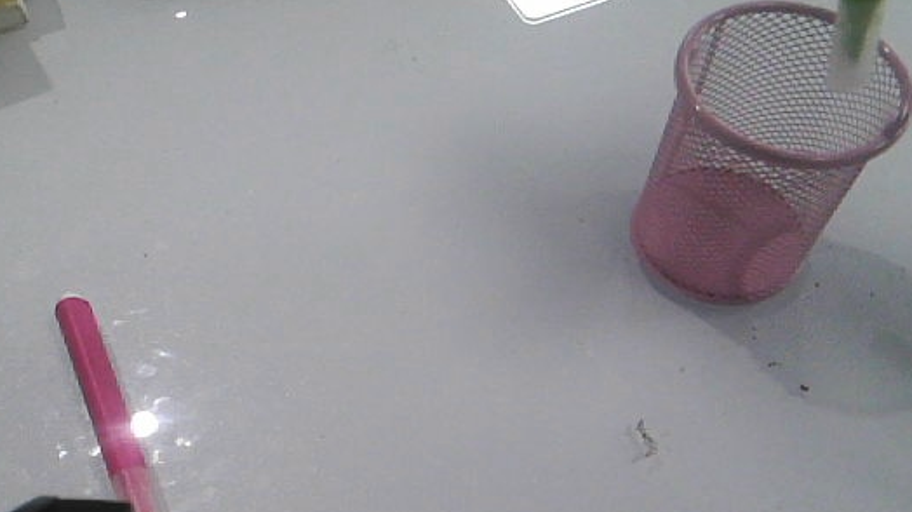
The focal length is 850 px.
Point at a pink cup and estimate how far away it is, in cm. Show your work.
Pixel: (764, 150)
Edges: (677, 88), (836, 207)
Apparent size = √((836 − 677)² + (207 − 88)²) = 199 px
Physical size ≈ 8.0 cm
Depth = focal length × physical size / apparent size = 850 × 8.0 / 199 = 34.2 cm
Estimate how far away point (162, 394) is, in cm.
38.5
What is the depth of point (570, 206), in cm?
43.2
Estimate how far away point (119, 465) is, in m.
0.358
